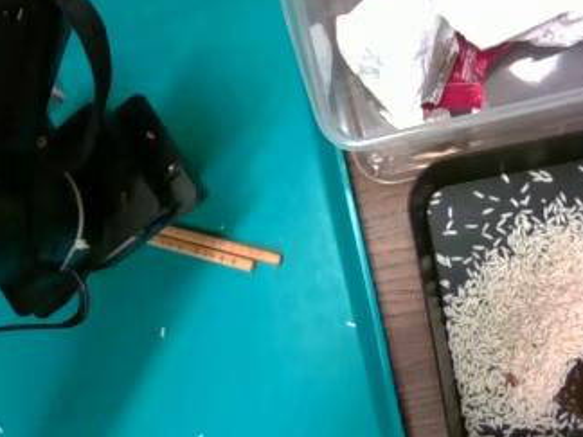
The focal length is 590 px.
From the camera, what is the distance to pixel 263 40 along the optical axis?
0.381 meters

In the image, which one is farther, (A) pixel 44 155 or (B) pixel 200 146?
(B) pixel 200 146

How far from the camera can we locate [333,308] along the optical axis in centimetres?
35.9

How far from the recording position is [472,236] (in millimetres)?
343

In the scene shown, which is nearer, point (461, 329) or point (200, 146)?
point (461, 329)

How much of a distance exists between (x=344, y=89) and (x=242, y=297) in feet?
0.472

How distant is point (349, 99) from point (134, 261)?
17.7cm

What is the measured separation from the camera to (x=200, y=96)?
0.389 metres

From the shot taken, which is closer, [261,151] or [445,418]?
[445,418]

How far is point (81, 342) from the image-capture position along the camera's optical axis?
396mm

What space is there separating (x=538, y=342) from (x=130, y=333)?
0.255 metres

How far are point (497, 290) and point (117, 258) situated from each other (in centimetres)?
21.2

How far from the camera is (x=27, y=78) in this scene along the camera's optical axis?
0.193m

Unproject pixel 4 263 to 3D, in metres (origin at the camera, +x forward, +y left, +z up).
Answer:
(0.222, 0.111, -0.017)

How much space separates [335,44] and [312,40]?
0.276 feet

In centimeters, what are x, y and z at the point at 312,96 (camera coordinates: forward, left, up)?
(26.7, -0.9, 5.5)

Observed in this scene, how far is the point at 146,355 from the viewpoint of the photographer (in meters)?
0.384

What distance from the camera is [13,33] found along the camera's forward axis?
18.4 centimetres

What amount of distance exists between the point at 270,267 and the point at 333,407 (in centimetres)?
9.5

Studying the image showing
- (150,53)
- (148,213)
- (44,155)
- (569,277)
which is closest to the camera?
(44,155)

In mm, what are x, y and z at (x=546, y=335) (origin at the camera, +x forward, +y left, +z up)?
(329, -143, -66)

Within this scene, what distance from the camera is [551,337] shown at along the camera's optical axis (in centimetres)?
32.8

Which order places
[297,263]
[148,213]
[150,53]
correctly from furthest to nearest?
[150,53] → [297,263] → [148,213]
